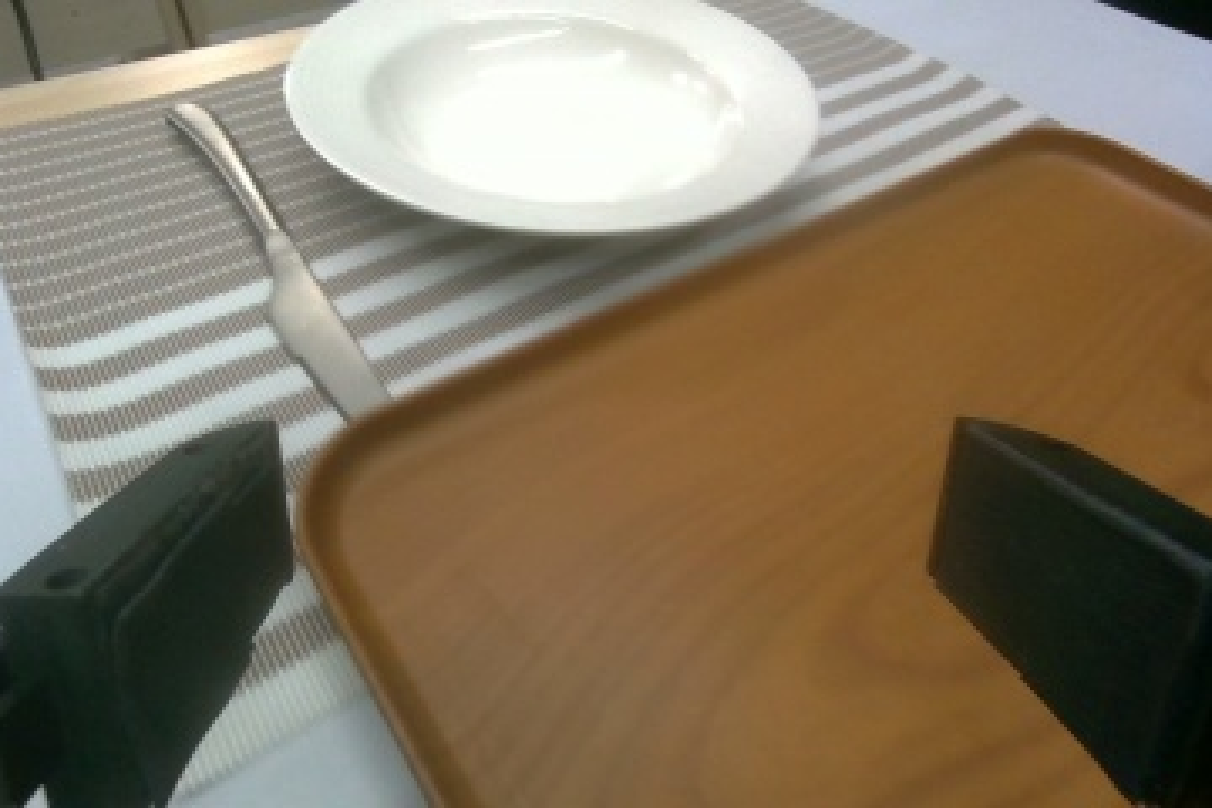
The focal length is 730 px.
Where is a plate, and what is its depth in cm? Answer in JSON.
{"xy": [547, 116], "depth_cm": 32.6}
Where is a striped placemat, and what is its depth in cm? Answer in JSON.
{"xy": [119, 227], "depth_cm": 27.0}
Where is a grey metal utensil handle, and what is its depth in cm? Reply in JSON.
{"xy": [318, 341], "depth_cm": 23.6}
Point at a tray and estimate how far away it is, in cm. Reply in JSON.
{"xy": [614, 530], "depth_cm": 19.5}
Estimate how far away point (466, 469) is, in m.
0.20
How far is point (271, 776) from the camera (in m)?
0.16
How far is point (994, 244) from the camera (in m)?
0.29
